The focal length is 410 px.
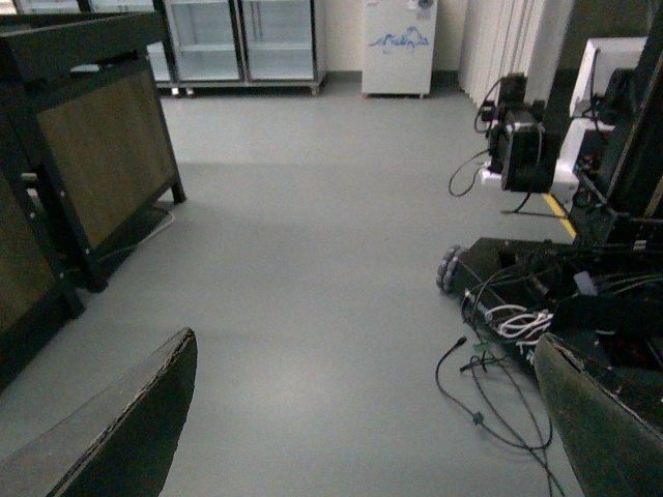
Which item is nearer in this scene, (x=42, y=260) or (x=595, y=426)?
(x=595, y=426)

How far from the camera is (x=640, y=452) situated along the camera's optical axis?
0.069 meters

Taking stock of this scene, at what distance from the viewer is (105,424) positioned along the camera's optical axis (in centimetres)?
6.7

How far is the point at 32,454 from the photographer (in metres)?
0.062

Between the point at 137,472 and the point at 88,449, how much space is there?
1.6 centimetres

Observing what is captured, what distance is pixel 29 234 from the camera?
3.476 ft

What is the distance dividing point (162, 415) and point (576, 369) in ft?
0.276

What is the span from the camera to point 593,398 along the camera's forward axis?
79 mm

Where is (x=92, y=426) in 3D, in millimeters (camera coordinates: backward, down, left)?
(-67, 28, 39)

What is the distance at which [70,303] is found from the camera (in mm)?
1157

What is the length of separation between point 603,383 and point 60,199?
1346 millimetres

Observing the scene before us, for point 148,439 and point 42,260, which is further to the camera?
point 42,260

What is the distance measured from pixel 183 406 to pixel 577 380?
0.273 ft

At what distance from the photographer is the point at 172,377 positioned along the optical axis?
0.084 m

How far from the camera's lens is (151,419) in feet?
0.256

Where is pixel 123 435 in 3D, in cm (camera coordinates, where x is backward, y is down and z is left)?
(-7.0, 3.1, 3.6)
